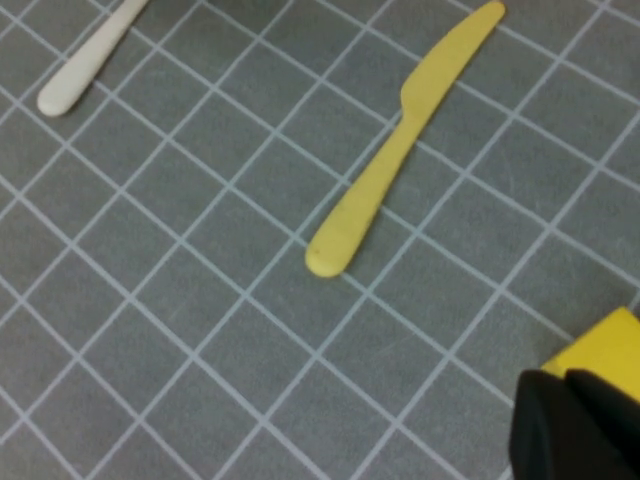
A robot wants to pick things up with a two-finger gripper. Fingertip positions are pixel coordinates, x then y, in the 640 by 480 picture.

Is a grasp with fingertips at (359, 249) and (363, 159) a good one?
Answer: No

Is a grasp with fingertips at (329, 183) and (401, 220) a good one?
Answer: Yes

